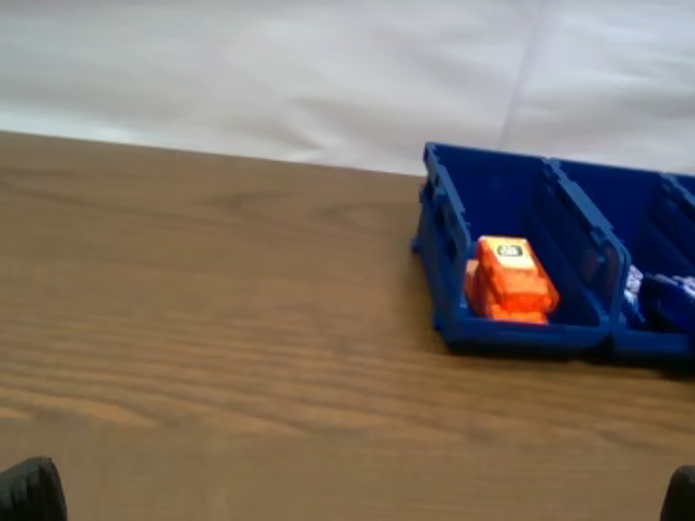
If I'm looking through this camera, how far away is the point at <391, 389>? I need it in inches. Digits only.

13.9

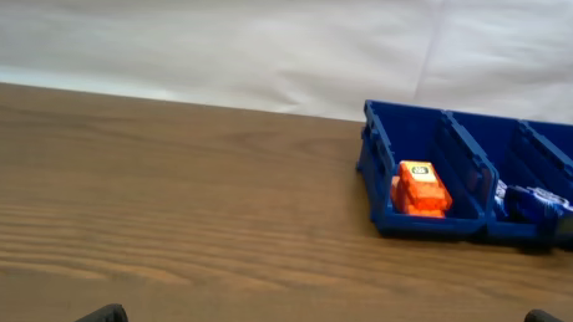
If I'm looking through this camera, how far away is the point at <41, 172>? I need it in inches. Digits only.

16.5

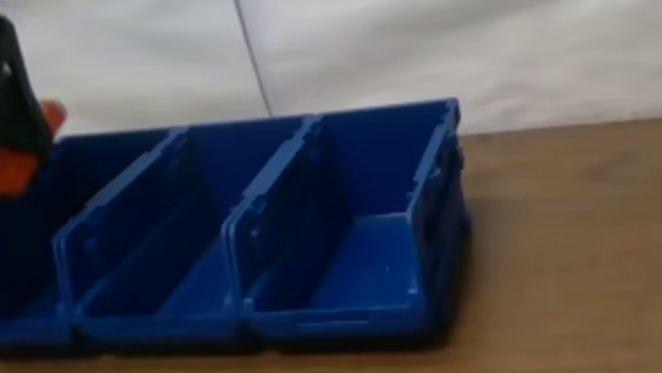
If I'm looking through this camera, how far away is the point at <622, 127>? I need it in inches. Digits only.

22.1

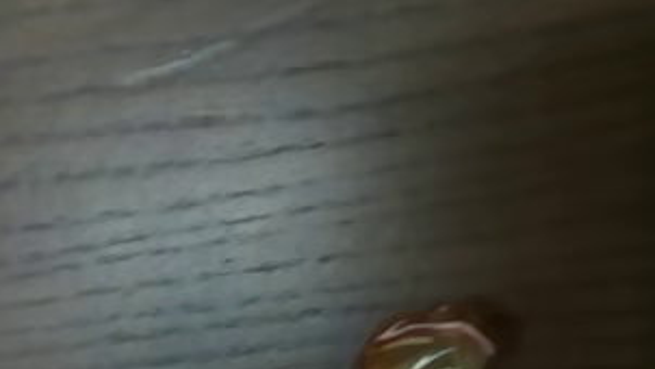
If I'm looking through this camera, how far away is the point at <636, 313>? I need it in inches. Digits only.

3.7

